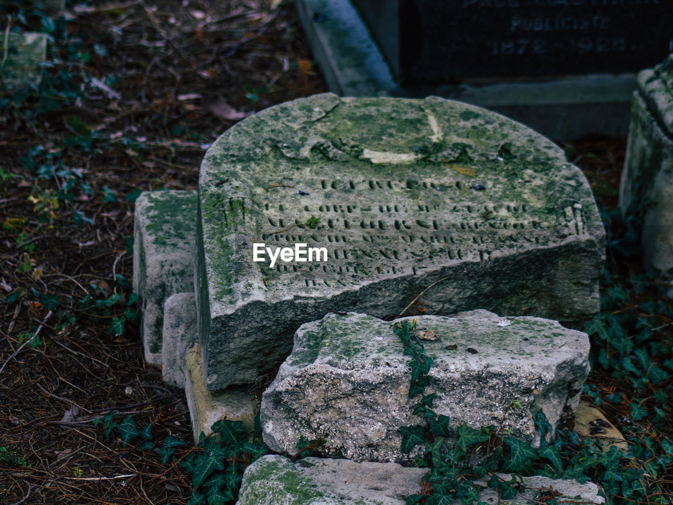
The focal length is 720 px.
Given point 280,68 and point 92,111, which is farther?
point 280,68

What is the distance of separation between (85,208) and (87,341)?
117 cm

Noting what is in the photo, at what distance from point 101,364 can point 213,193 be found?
87 cm

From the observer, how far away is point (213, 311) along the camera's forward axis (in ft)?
7.54

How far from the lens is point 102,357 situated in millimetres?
2972

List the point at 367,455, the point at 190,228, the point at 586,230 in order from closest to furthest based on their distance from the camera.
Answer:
the point at 367,455 < the point at 586,230 < the point at 190,228

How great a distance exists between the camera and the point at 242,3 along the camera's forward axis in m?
7.17

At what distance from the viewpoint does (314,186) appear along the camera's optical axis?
2.80m

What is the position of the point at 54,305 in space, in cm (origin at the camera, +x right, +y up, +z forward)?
(-124, -23, 317)

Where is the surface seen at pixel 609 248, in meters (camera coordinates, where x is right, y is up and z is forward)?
(1.33, 0.02, 3.45)

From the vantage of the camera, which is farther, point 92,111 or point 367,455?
point 92,111

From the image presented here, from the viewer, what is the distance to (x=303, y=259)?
253 cm

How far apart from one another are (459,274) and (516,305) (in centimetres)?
32

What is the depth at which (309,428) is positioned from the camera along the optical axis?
216cm

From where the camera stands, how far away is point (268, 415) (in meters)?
2.15

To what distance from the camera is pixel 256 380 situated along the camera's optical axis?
2503mm

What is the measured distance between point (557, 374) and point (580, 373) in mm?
120

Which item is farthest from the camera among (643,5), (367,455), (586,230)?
(643,5)

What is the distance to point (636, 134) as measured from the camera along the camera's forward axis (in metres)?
3.56

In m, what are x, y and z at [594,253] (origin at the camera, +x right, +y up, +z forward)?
(0.95, 0.00, 2.61)

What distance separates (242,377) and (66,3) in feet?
17.3

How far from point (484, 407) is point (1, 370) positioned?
1.88 meters
